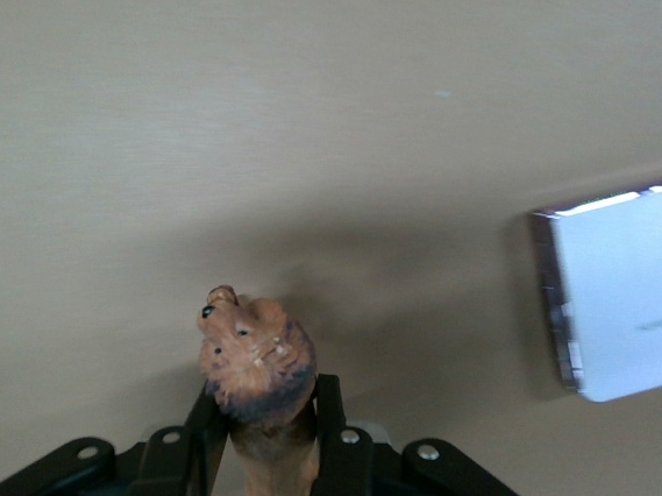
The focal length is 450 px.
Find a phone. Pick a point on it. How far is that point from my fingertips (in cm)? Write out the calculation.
Where the fingertips would meet: at (270, 402), depth ~ 16.4 cm
Phone: at (602, 247), depth ~ 19.8 cm
Forward = object depth - fingertip depth = 19.8 - 16.4 = 3.4 cm
Right of the fingertips ~ 14.4 cm
Down from the fingertips ~ -5.5 cm
Total distance = sqrt(forward**2 + right**2 + down**2) = sqrt(3.4**2 + 14.4**2 + (-5.5)**2) = 15.8 cm
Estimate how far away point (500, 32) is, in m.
0.194
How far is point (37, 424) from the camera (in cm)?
20.2
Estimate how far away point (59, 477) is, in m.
0.099
